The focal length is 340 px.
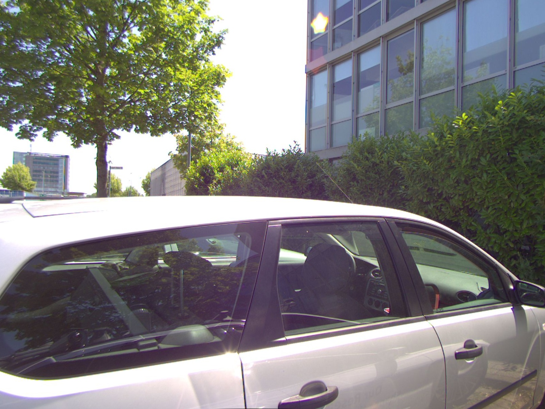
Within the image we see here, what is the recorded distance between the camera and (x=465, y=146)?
5016 millimetres

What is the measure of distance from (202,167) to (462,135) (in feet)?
31.6

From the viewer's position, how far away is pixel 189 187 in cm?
1323

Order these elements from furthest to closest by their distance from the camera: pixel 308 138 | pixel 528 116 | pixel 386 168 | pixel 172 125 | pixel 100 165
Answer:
pixel 308 138, pixel 172 125, pixel 100 165, pixel 386 168, pixel 528 116

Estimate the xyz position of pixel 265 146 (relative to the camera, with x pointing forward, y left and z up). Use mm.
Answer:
(10060, 234, 1666)

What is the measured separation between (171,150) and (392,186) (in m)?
15.2

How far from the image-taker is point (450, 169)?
519 centimetres

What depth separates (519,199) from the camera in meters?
4.50

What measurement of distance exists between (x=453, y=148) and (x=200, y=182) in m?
9.29

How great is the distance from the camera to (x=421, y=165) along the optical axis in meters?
5.54

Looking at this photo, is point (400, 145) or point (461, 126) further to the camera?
point (400, 145)

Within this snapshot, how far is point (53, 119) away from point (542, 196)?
1127 cm

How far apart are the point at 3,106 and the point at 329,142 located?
413 inches

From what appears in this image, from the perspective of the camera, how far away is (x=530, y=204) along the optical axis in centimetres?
429

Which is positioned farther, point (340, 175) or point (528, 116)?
point (340, 175)

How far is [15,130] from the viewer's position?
30.7ft

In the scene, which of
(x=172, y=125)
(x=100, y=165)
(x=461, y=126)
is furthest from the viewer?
(x=172, y=125)

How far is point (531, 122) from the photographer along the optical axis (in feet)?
14.8

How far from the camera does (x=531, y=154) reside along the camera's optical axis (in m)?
4.32

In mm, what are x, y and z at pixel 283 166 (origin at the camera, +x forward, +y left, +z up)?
(9173, -305, 996)

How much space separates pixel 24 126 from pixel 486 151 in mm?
11712

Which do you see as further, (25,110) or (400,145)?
(25,110)

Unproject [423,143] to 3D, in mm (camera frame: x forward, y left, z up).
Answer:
(5718, -2520, 979)
